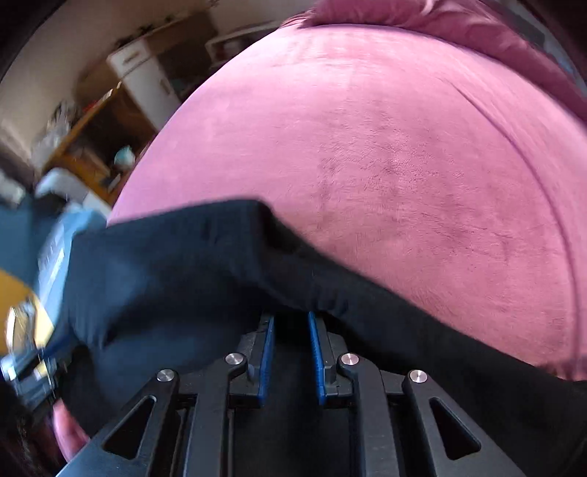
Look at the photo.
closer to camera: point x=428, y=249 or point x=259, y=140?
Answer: Point x=428, y=249.
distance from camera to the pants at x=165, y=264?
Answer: 13.9 cm.
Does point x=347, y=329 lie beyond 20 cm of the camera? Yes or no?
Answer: No.
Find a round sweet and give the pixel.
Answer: Not in this picture.
